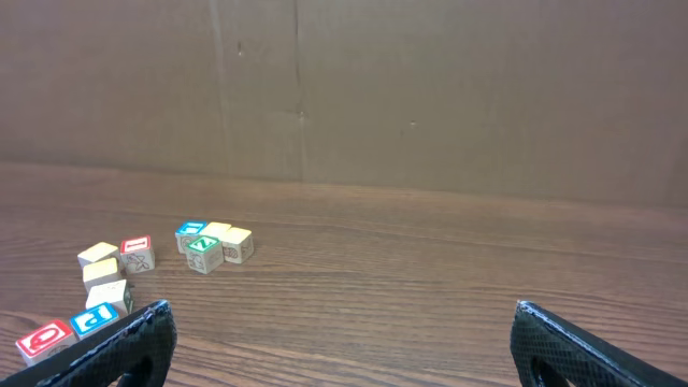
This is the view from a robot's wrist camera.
Q: what is distance of the surface at x=269, y=275 to the camera
Use cm. Number only.
A: 40.3
Q: Farther one, the surface at x=52, y=69 or the surface at x=657, y=178?
A: surface at x=52, y=69
Q: Find which of the surface at x=256, y=311 and the surface at x=191, y=234 lies farther from the camera.
A: surface at x=191, y=234
Q: I'd like to know the distance between the surface at x=52, y=69 and the surface at x=269, y=275. Use cm. Number only.
A: 61.8
Q: I need to know if the surface at x=47, y=84 is closer than 30 centimetres to the camera. Return a boolean.
A: False
Q: Estimate depth: the surface at x=298, y=38. Use cm. Number only.
A: 54.9
Q: Could you tell me how far apart the surface at x=256, y=311 and the surface at x=191, y=234 really are? Use cm. Number only.
A: 13.9
